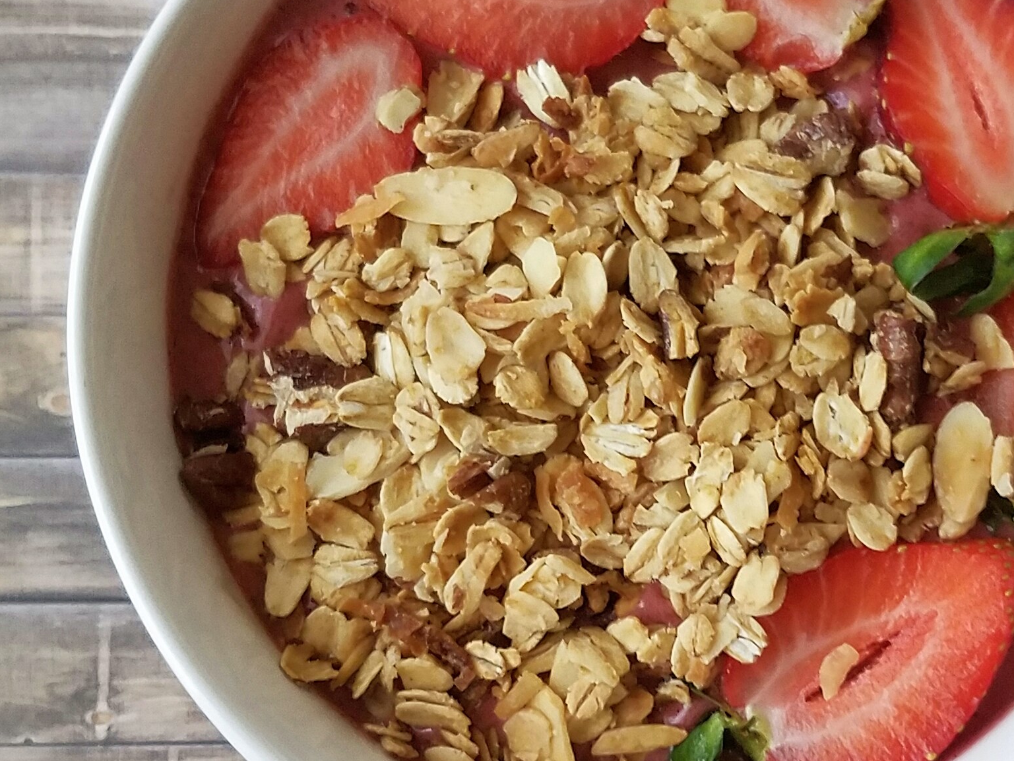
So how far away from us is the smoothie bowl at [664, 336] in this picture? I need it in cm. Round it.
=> Roughly 26 cm.
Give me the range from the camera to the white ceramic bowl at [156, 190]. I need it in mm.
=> Roughly 260 mm.
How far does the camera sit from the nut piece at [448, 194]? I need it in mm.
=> Roughly 259 mm.
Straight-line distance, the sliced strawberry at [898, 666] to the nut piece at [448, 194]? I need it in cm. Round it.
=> Roughly 9 cm.
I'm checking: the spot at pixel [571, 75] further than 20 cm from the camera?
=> Yes.
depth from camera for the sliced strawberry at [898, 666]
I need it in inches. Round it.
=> Roughly 10 in.
